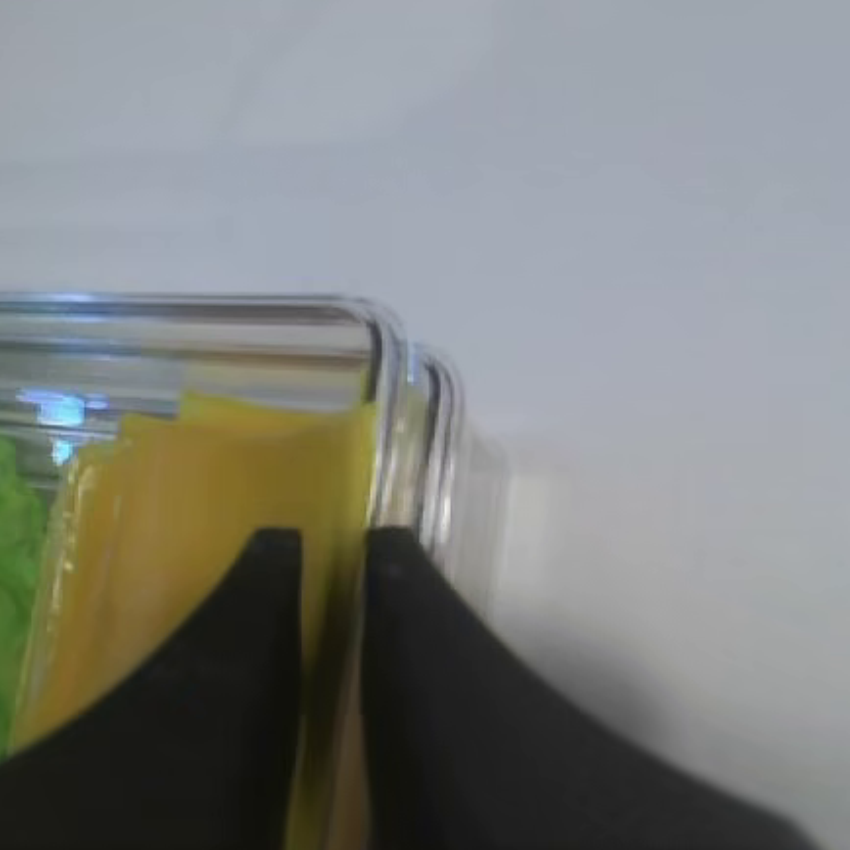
Q: How far would the fingers have to move in a straight line to touch the yellow cheese near 216,521? Answer in m. Answer in a sentence.
A: Right now, the yellow cheese near 216,521 is 0.052 m from the gripper tips.
